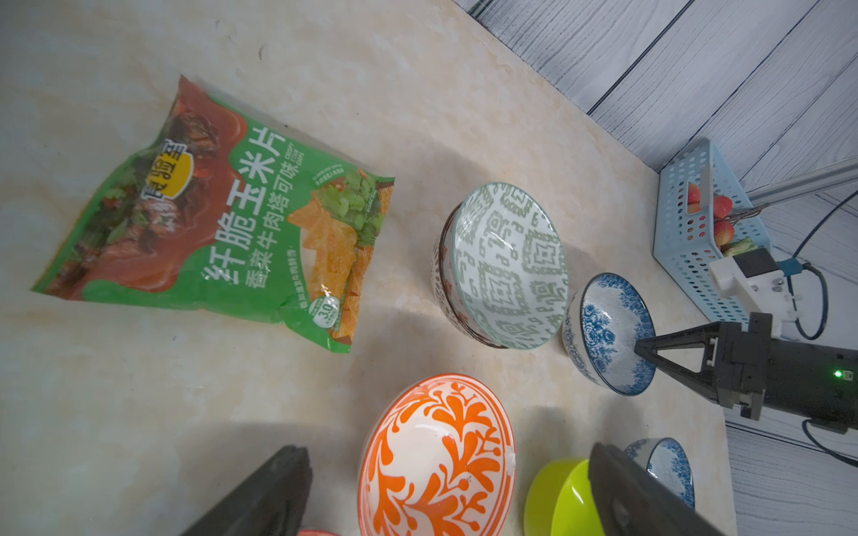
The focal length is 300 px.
Give the sideways, vertical and forward/back distances from the fingertips to the green snack packet located at (233, 222). Use cm. Tell me briefly.
Answer:
Move 11.0 cm to the left, 4.1 cm up and 9.5 cm forward.
Give the sideways, vertical and forward/back distances from the fingertips to the orange-patterned bowl located at (436, 481). Use cm. Tell me briefly.
Answer:
Move 0.1 cm to the left, 13.9 cm down and 7.4 cm forward.
Is the blue bowl located at (606, 322) leftwards compared to the claw? True or false?
Answer:
false
How far to go forward till I'm level with the blue bowl located at (606, 322)? Use cm. Tell me briefly.
Answer:
Around 20.8 cm forward.
